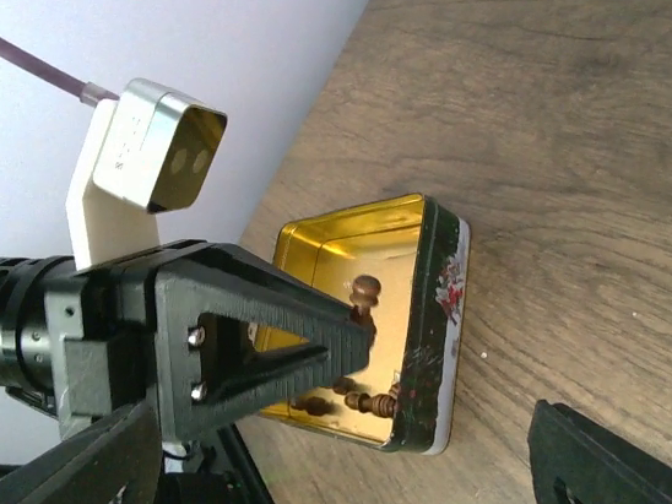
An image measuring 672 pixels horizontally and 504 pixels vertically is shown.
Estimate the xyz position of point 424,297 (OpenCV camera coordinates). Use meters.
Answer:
(0.057, 0.029, 0.307)

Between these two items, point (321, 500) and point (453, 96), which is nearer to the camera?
point (321, 500)

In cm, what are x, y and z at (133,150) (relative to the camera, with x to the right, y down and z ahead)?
(-6.9, -3.5, 16.2)

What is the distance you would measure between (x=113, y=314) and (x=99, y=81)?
0.466m

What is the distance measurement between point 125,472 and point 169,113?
119mm

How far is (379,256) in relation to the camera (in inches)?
16.28

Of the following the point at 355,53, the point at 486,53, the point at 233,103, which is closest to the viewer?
the point at 486,53

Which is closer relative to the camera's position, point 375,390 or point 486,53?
point 375,390

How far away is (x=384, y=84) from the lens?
0.495 meters

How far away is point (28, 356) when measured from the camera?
18.2 cm

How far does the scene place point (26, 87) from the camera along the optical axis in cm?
50.2

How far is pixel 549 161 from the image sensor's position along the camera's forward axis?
32.4 cm

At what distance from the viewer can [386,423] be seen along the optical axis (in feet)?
1.132

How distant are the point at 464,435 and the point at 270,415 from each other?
0.150 meters

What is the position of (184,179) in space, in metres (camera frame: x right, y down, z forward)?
(-0.058, -0.028, 0.183)

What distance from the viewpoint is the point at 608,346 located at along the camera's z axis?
259 millimetres

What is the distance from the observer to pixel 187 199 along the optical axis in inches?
7.60

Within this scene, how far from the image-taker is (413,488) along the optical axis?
0.317 metres

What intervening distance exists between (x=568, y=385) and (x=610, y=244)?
3.36 inches

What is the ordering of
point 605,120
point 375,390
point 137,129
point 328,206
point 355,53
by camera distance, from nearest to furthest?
point 137,129 → point 605,120 → point 375,390 → point 328,206 → point 355,53

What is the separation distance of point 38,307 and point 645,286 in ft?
0.958

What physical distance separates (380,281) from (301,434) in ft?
0.496

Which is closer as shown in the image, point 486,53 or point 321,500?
point 321,500
